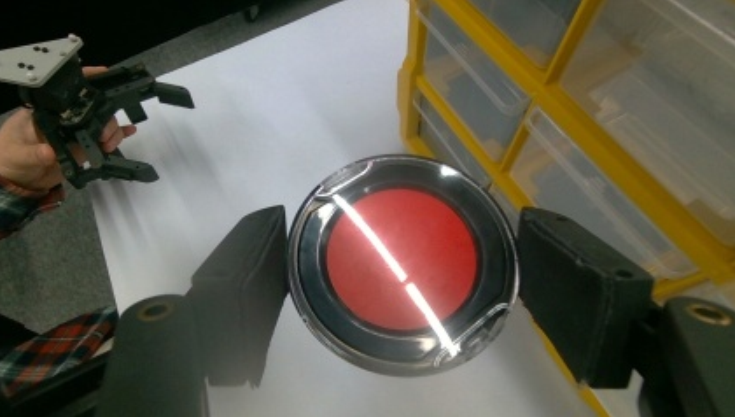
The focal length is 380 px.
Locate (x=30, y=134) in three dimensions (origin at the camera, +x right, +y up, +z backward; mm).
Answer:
(-319, 70, -357)

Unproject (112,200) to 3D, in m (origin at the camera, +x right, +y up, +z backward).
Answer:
(-0.302, 0.009, -0.448)

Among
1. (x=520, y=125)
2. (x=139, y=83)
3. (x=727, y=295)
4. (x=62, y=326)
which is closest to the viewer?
(x=727, y=295)

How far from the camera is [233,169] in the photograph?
45.9 centimetres

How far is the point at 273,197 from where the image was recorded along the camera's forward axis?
1.441 ft

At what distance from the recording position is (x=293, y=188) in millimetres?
442

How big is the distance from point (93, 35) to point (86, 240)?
69.6 centimetres

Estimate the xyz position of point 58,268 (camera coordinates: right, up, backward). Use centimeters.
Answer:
(-100.3, -19.6, -122.3)

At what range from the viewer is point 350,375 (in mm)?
350

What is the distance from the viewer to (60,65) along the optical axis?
0.329 m

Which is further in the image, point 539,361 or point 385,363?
point 539,361

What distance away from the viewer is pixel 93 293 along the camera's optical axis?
1.179 m

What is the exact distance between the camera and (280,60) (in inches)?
21.12

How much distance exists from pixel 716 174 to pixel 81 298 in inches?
58.53

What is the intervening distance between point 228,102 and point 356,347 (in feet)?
1.615

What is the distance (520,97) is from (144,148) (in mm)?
451

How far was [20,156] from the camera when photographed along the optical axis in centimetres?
34.7

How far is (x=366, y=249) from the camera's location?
8.8 cm

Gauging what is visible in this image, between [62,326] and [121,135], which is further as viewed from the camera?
[62,326]

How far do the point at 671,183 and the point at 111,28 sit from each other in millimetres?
1630

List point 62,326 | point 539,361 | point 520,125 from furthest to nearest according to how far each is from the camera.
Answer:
point 62,326 > point 539,361 > point 520,125

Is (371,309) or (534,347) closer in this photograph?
(371,309)

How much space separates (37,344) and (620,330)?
0.691 meters
